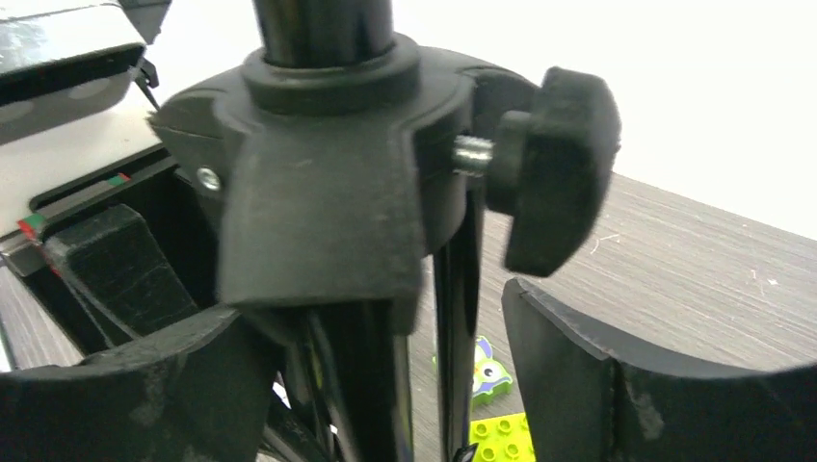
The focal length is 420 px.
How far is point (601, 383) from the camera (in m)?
0.078
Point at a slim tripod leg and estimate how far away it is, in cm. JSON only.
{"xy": [458, 259], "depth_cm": 11.0}
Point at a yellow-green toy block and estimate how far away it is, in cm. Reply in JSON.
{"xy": [500, 433], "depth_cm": 27.3}
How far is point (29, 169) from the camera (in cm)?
11.3
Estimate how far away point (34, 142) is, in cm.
11.2
